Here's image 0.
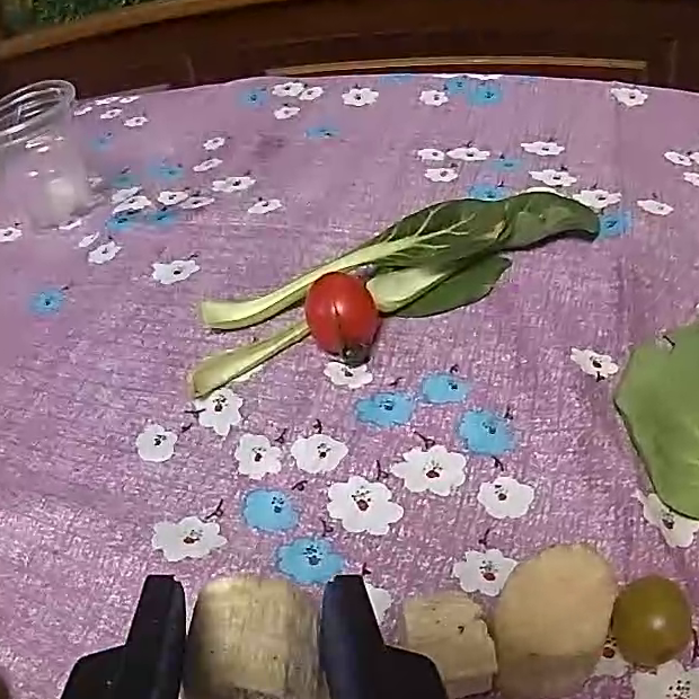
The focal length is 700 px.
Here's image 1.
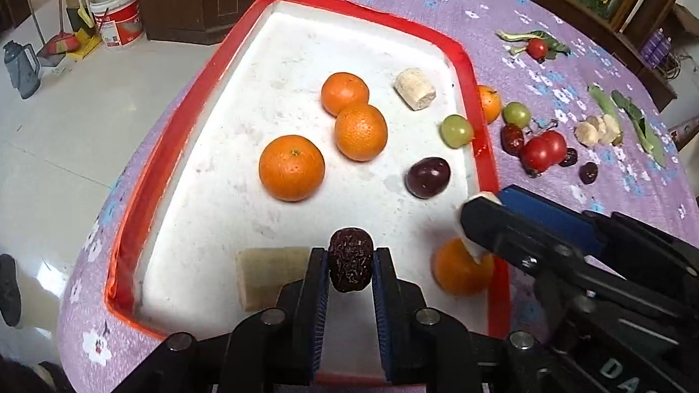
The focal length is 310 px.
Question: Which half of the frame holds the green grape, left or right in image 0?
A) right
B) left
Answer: A) right

